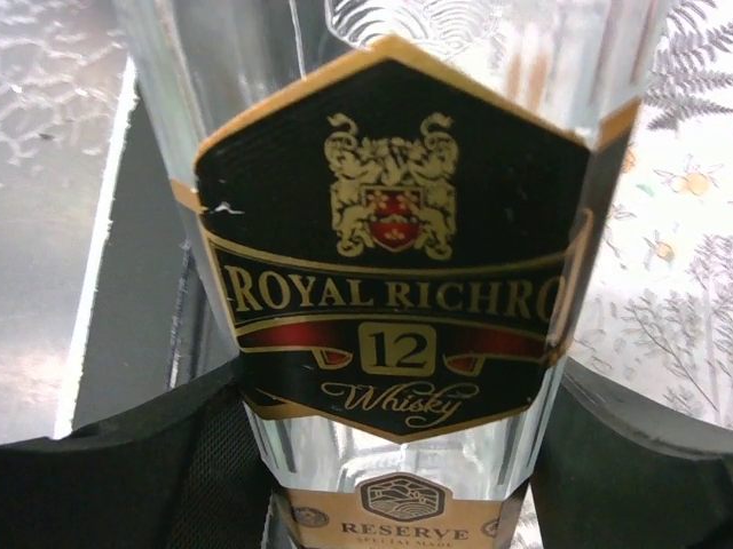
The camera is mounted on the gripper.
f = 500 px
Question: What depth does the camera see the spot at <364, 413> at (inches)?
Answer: 3.5 in or so.

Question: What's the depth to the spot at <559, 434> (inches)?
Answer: Roughly 3.8 in from the viewpoint.

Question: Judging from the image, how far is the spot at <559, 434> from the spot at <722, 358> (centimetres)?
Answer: It comes to 20.2 cm.

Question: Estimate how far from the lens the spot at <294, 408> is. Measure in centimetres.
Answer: It's roughly 9.1 cm from the lens.

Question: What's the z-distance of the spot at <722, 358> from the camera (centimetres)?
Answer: Roughly 23.8 cm from the viewpoint.

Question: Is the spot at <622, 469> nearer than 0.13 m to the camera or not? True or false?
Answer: true

